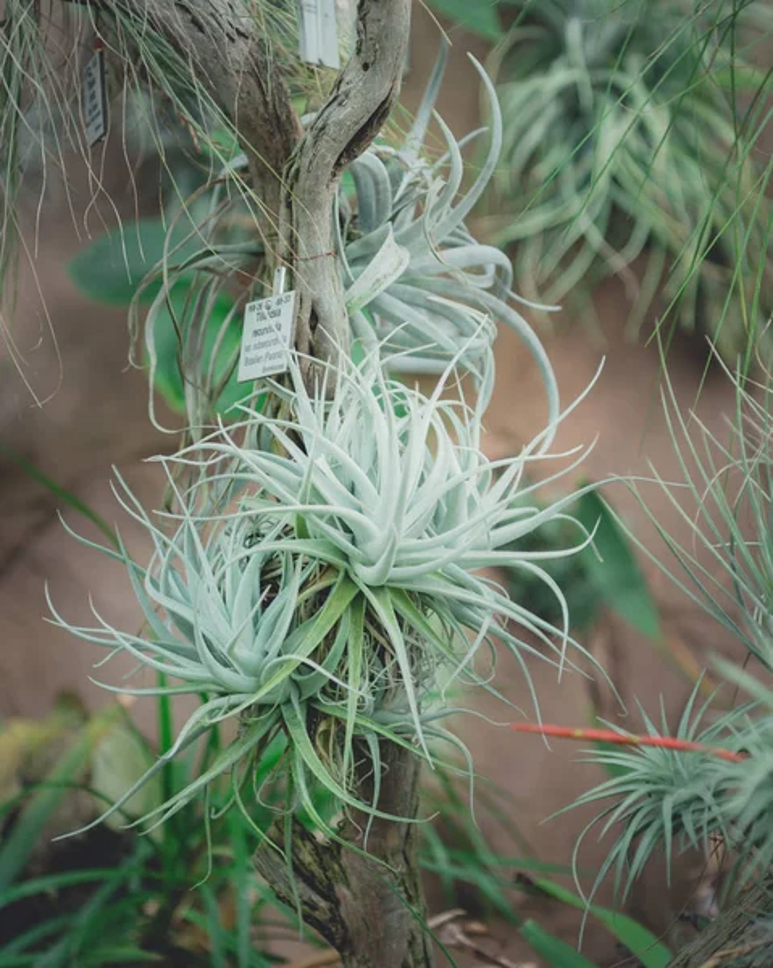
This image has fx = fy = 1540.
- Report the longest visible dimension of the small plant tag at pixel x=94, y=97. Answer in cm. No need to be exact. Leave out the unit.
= 8
